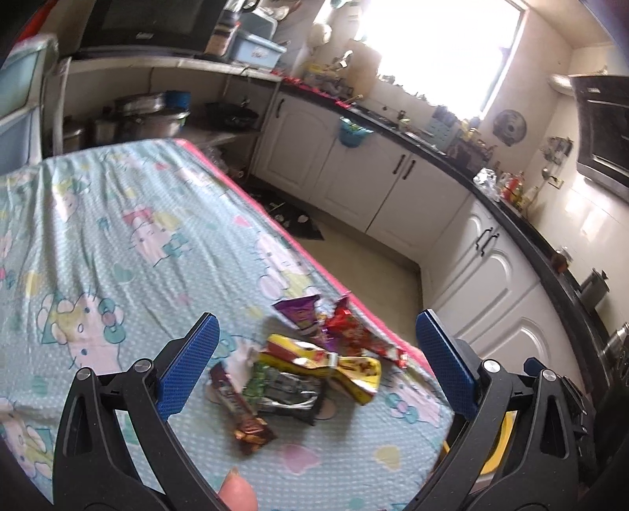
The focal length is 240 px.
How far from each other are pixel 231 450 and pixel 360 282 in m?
1.197

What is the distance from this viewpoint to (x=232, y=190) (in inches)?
16.21

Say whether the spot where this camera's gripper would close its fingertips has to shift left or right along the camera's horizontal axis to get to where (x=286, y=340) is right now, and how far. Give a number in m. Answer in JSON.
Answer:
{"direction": "left", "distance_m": 0.026}

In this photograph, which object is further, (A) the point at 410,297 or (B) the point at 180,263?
(A) the point at 410,297

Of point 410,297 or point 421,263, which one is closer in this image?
point 410,297

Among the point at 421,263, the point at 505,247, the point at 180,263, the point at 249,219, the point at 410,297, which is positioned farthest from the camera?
the point at 421,263

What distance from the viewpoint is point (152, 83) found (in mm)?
731

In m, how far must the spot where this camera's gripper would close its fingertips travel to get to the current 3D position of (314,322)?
0.120

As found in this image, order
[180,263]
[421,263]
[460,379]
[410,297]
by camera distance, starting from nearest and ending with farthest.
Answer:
[460,379], [180,263], [410,297], [421,263]

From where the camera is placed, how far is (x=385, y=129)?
1140 mm

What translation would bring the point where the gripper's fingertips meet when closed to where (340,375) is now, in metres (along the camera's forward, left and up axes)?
(0.079, -0.025, -0.085)

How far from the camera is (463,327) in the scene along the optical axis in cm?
75.6

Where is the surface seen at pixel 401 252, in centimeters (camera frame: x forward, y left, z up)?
(148.4, -55.4, -1.1)

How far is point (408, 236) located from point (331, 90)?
1.121 metres

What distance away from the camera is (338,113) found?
116.1cm

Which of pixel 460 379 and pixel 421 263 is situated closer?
pixel 460 379

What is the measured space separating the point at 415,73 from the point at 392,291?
159.9 cm

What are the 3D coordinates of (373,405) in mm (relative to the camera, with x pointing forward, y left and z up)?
(219, -64, -168)

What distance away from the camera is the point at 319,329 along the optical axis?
0.800 ft

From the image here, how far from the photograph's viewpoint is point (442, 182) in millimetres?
1182

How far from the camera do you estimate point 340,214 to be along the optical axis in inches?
58.60

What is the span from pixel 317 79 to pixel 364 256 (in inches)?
50.92

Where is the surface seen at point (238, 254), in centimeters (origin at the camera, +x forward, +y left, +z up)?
(29.6, 9.6, -0.6)

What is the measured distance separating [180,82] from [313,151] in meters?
0.866

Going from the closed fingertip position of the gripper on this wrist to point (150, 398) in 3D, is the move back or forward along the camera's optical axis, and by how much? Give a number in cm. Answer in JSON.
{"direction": "back", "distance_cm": 8.3}

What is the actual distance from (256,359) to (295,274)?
133 millimetres

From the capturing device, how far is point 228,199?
0.384 m
